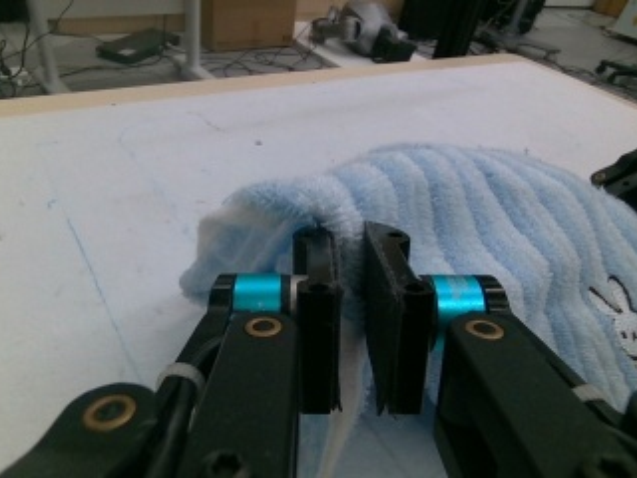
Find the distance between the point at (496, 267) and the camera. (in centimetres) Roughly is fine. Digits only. 12
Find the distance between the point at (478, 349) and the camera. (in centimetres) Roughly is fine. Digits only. 7
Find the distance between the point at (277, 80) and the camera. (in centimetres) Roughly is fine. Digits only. 44
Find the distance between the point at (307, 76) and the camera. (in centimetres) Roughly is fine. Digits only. 47
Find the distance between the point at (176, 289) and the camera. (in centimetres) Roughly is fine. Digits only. 21
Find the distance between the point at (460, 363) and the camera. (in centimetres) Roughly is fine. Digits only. 7
